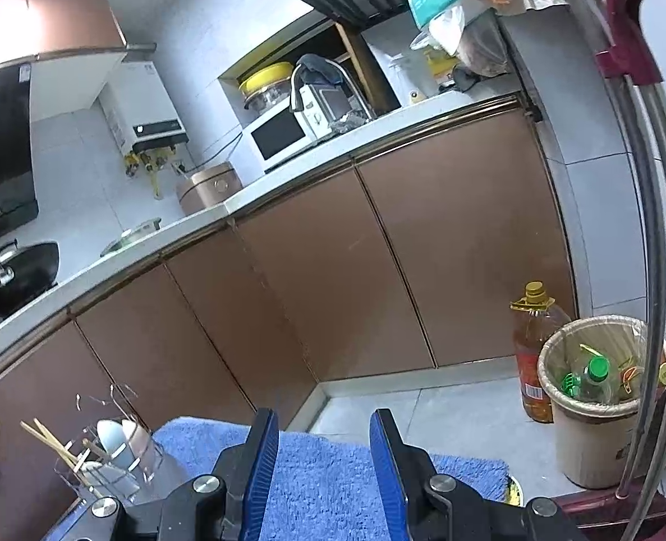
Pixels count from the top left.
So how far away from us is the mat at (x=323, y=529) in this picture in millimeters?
222 mm
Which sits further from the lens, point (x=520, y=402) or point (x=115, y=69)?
point (x=115, y=69)
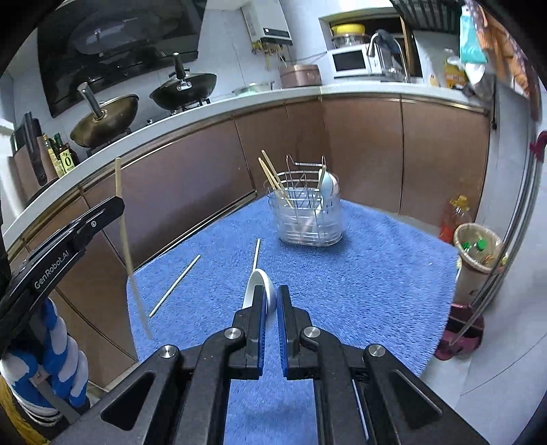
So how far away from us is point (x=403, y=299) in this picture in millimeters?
278 mm
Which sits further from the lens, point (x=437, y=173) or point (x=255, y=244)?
point (x=437, y=173)
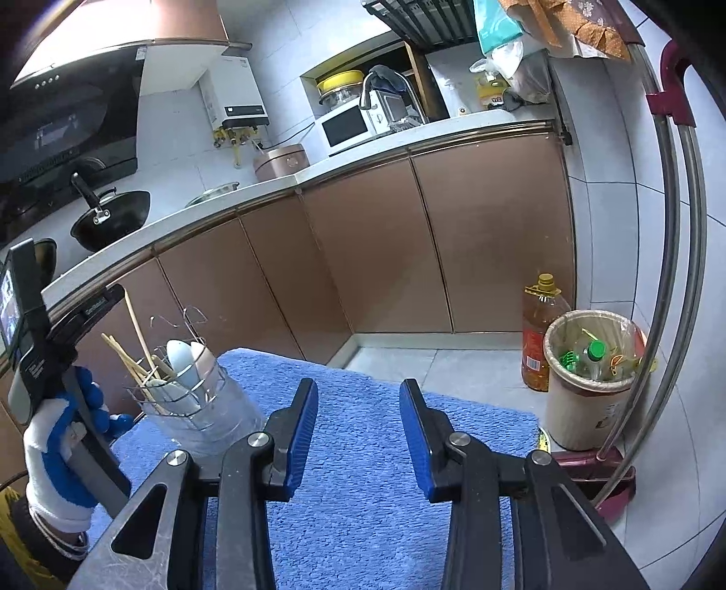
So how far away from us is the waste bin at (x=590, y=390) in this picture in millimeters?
370 mm
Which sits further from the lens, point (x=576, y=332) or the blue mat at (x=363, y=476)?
point (x=576, y=332)
